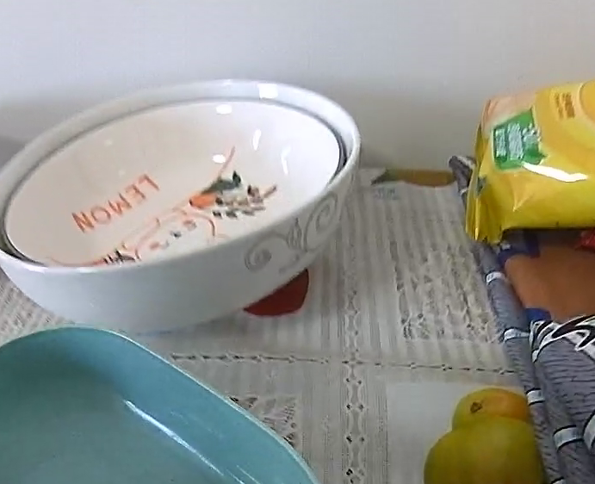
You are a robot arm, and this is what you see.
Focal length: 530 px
(1) What's the as-the-crow-flies distance from the point at 386,375 to the point at 341,125?
1) 13.6 centimetres
2) 56.2 centimetres
3) 27.6 centimetres
Solution: 1
(2) Tell me how far it is between the point at 181,448 and the point at 522,441.
1) 24.7 centimetres
2) 13.4 centimetres
3) 45.3 centimetres
Solution: 2
(3) Can you tell if the point at 550,71 is closer to the camera than the point at 522,441?
1) No
2) Yes
Solution: 1
(4) Which of these is closer to the viewer: the point at 351,32 or the point at 181,448?
1) the point at 181,448
2) the point at 351,32
Solution: 1
(5) How much more depth does the point at 341,125 have than the point at 361,476?
1) 18.6 centimetres
2) 9.5 centimetres
Solution: 2
(6) Depth to the point at 386,375, please.
1) 38.2 centimetres
2) 66.2 centimetres
3) 22.0 centimetres
Solution: 3
